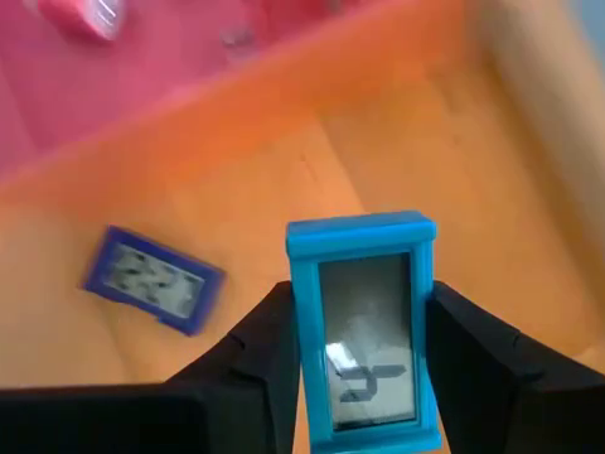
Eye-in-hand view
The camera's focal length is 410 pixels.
1. Is the dark blue rectangle at pixel (154, 280) most distant from the left or right edge of the photo?
Right.
2. Which side of the dark blue rectangle at pixel (154, 280), left or right, should a spoon go if it must sit between the dark blue rectangle at pixel (154, 280) and the teal-framed flat rectangle at pixel (361, 331) in the picture?
Right.
3. Suppose one were moved onto the camera's line of sight to the other, both keeping their distances. Which of the teal-framed flat rectangle at pixel (361, 331) or the dark blue rectangle at pixel (154, 280) would be blocked?
The dark blue rectangle.
